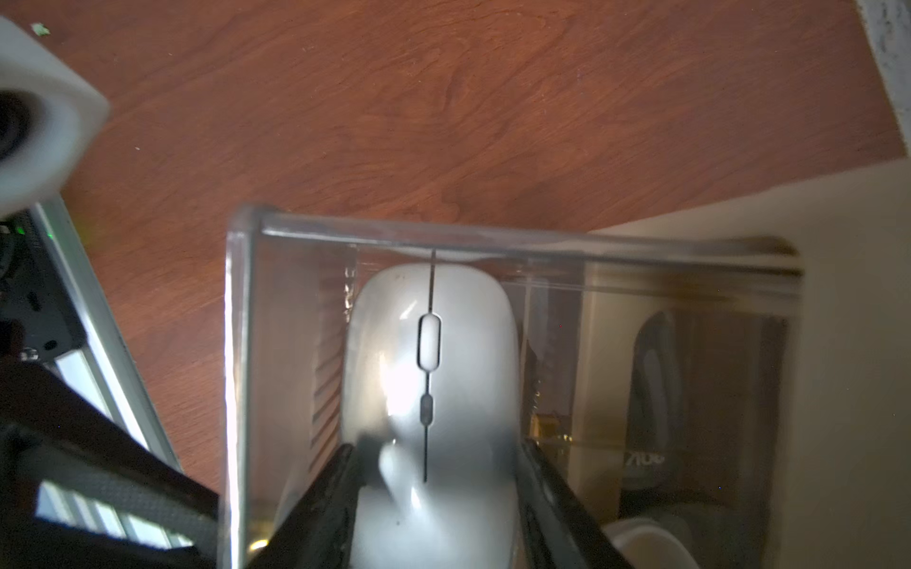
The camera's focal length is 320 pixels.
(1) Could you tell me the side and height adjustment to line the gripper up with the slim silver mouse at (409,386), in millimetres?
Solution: left by 10 millimeters; up by 24 millimeters
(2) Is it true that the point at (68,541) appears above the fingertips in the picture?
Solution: no
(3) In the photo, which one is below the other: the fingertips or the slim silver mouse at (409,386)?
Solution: the fingertips
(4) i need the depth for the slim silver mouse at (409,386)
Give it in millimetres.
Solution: ~88 millimeters
